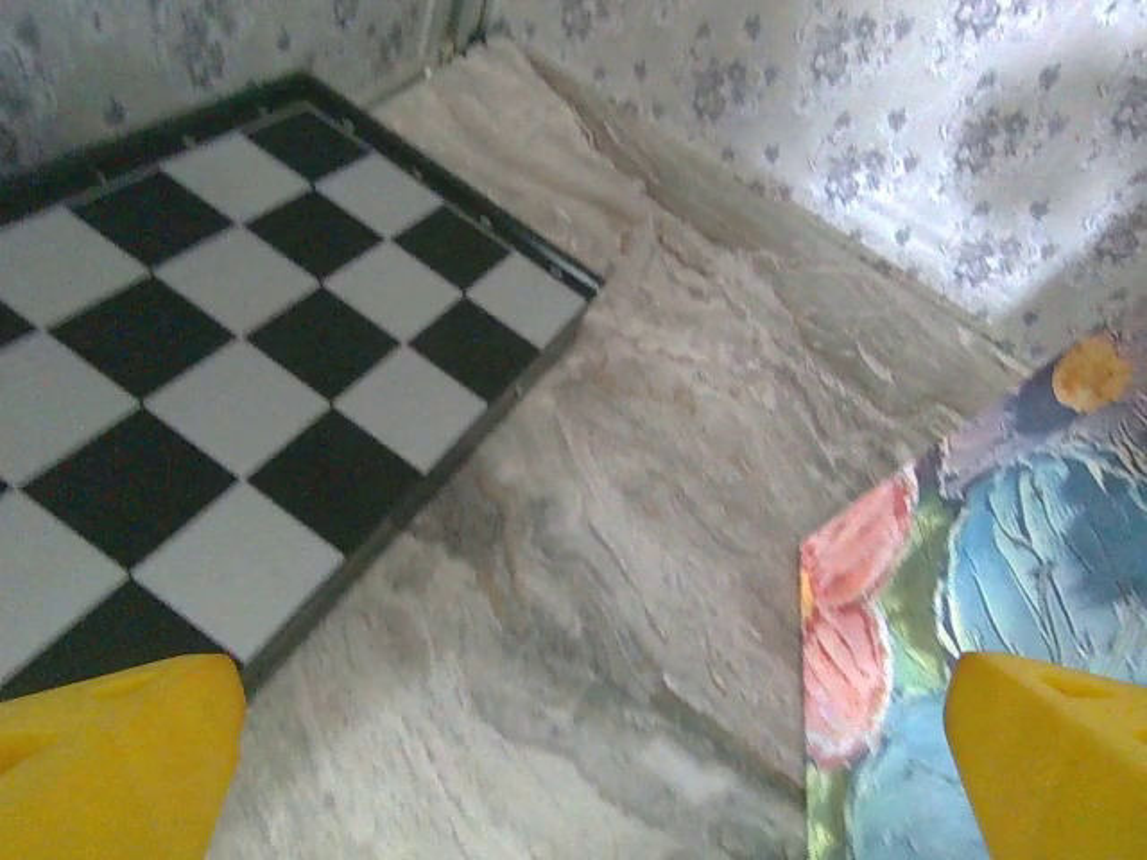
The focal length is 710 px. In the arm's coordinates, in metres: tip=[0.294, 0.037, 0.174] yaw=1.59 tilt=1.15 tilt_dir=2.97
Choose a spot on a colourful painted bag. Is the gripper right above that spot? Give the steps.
Colourful painted bag: pixel (977, 610)
Spot straight below the gripper: (393, 851)
Gap right in the picture ≈ 0.157 m
Gap up in the picture ≈ 0.063 m
Picture right, in the arm's axes = (cos(yaw), sin(yaw)) = (cos(1.59), sin(1.59)) = (-0.019, 1.000)
Picture up, in the arm's axes = (-sin(yaw), cos(yaw)) = (-1.000, -0.019)
Move = gap right · picture right + gap up · picture up = 0.157 · (-0.019, 1.000) + 0.063 · (-1.000, -0.019) = (-0.066, 0.156) m
Target = tip + move = (0.294, 0.037) + (-0.066, 0.156) = (0.228, 0.193) m
Length of the move = √((-0.066)² + 0.156²) = 0.169 m
Lined up (within 0.02 m)? 0.169 ≥ 0.02, so no
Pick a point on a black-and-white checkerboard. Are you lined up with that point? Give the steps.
Black-and-white checkerboard: pixel (196, 357)
Spot straight below the gripper: (393, 851)
Gap right in the picture ≈ -0.094 m
Gap up in the picture ≈ 0.132 m
Picture right, in the arm's axes = (cos(yaw), sin(yaw)) = (cos(1.59), sin(1.59)) = (-0.019, 1.000)
Picture up, in the arm's axes = (-sin(yaw), cos(yaw)) = (-1.000, -0.019)
Move = gap right · picture right + gap up · picture up = -0.094 · (-0.019, 1.000) + 0.132 · (-1.000, -0.019) = (-0.130, -0.097) m
Target = tip + move = (0.294, 0.037) + (-0.130, -0.097) = (0.164, -0.060) m
Length of the move = √((-0.130)² + (-0.097)²) = 0.162 m
Lined up (within 0.02 m)? 0.162 ≥ 0.02, so no
